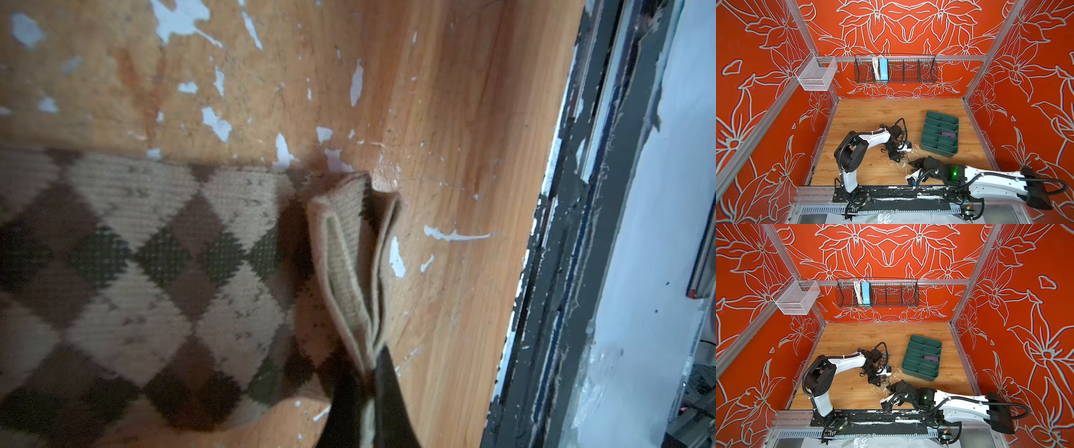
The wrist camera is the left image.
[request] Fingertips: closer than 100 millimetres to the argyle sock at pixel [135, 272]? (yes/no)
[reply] yes
